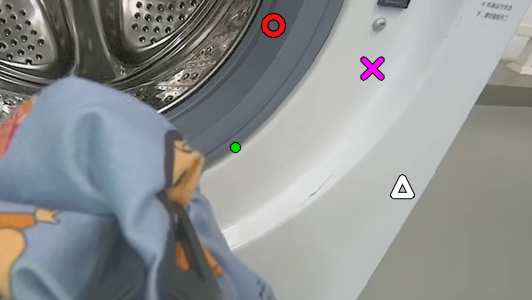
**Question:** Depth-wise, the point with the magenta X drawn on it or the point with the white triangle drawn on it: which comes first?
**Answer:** the point with the magenta X drawn on it

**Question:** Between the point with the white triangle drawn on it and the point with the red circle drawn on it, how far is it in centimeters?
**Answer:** 17.9 cm

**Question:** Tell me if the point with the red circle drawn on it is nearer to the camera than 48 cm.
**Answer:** yes

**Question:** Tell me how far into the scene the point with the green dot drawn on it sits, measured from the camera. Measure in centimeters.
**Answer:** 31.1 cm

